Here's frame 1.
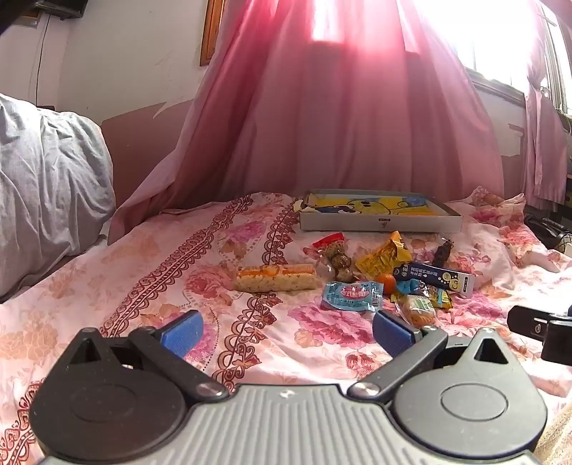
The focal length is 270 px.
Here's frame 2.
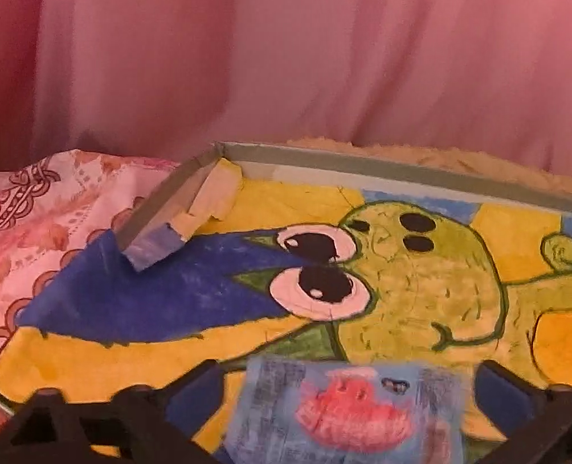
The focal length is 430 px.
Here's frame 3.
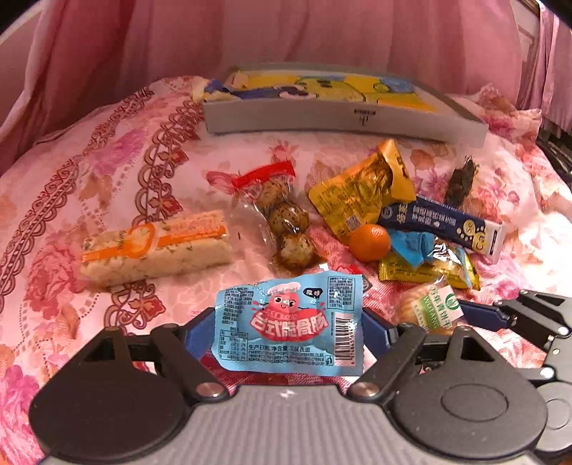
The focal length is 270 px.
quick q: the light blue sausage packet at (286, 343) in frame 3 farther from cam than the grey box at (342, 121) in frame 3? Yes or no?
No.
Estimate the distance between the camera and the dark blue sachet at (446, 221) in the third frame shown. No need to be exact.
It's about 0.24 m away.
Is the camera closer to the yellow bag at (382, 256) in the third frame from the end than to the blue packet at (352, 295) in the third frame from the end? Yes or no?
No.
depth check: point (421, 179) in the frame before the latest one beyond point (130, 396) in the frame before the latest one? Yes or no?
Yes.
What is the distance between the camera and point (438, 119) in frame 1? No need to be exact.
Roughly 0.70 m.
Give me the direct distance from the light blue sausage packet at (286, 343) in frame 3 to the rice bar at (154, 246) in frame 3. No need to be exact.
Roughly 0.12 m.
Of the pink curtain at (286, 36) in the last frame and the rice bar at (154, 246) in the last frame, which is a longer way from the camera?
The pink curtain, by depth.
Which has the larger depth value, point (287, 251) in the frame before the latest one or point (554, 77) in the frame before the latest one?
Probably point (554, 77) in the frame before the latest one.
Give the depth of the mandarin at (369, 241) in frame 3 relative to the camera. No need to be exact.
It's about 0.21 m away.
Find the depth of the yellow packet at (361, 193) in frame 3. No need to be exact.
Approximately 0.24 m.
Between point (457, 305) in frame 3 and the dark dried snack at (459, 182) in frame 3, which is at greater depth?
I think the dark dried snack at (459, 182) in frame 3.
